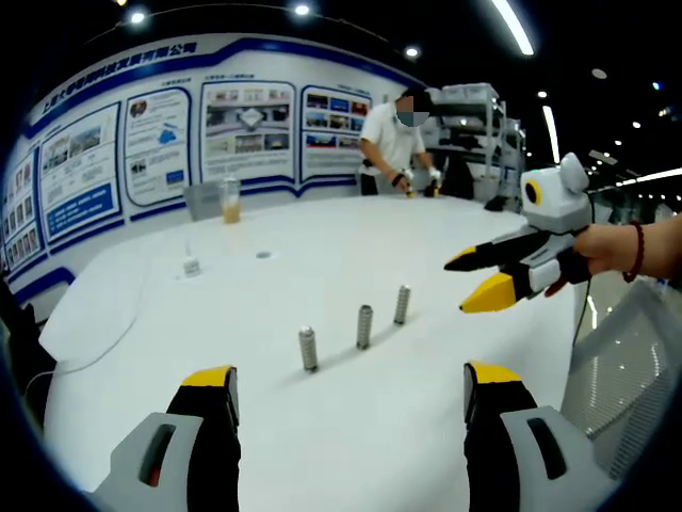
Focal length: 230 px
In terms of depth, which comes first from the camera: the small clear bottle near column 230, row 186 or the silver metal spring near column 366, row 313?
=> silver metal spring
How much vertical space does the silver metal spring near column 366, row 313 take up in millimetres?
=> 56
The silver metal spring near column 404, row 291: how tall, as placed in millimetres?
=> 56
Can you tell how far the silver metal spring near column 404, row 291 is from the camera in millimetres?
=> 274
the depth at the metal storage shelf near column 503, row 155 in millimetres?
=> 2361
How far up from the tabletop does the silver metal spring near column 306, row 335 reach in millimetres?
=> 56
